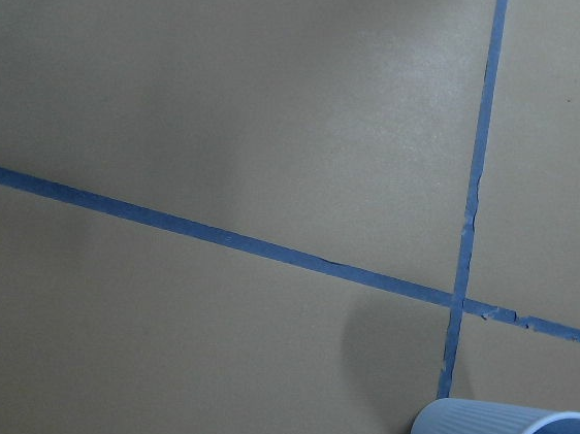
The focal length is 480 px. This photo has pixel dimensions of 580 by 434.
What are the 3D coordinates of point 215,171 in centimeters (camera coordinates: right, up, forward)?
(-4.8, 2.9, 31.2)

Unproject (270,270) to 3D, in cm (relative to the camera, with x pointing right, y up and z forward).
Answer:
(-1.2, -3.5, 30.9)

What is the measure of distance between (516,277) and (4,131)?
354 millimetres

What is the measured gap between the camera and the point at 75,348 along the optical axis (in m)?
0.277

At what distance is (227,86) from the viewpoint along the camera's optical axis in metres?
0.323

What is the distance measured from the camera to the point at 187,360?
0.289 metres

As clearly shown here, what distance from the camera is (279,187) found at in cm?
32.0

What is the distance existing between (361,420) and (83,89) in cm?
27.3

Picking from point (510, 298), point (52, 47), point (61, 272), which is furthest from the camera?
point (510, 298)

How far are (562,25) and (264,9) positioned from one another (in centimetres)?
25.6

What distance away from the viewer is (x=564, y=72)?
39.0 centimetres

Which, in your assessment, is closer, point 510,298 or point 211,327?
point 211,327

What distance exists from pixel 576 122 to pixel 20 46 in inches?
16.12

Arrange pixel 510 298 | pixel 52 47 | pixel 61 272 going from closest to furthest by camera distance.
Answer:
pixel 61 272 → pixel 52 47 → pixel 510 298

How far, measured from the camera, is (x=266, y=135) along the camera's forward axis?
0.324 m

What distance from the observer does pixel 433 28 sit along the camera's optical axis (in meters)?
0.368

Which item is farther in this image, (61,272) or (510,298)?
(510,298)

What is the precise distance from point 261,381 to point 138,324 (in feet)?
0.269

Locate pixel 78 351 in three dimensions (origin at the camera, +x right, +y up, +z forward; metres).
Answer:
(-0.120, -0.077, 0.277)

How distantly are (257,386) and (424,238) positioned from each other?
151mm

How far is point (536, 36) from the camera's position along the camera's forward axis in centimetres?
39.0

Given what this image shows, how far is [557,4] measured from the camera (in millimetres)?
401
